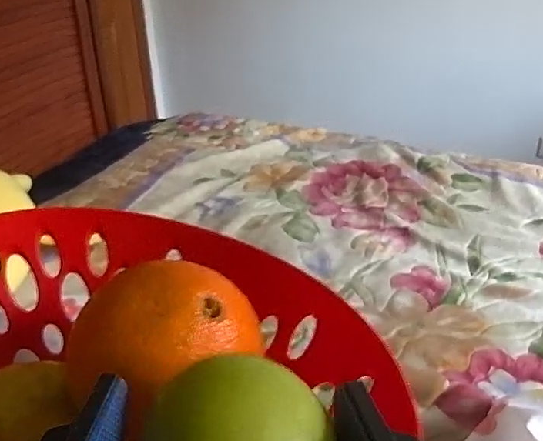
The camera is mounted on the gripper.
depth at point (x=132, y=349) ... 6 inches
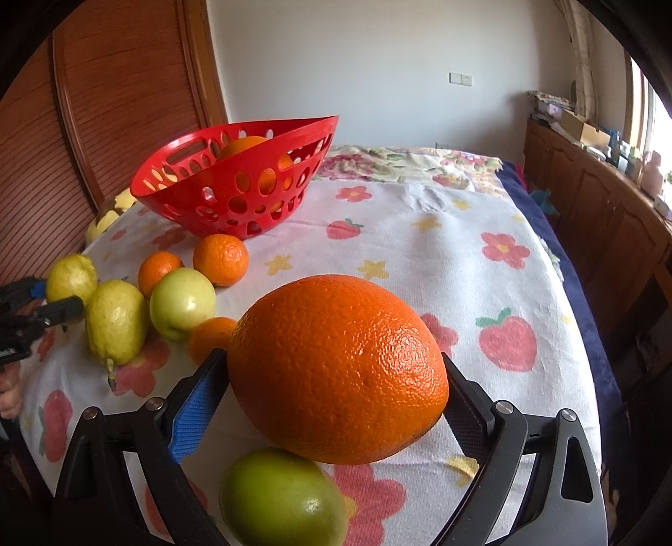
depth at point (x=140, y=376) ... 6 inches
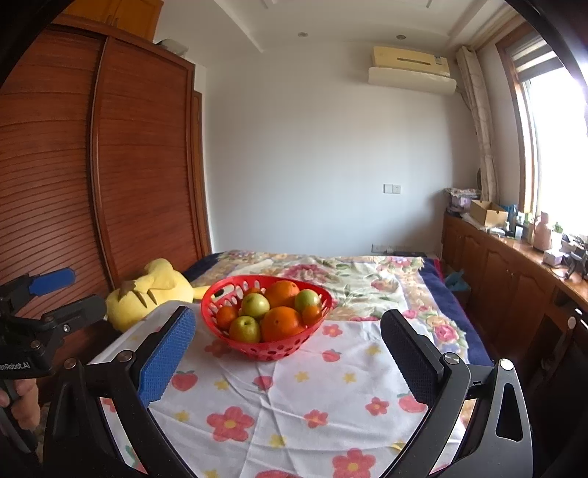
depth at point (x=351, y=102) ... 69 inches
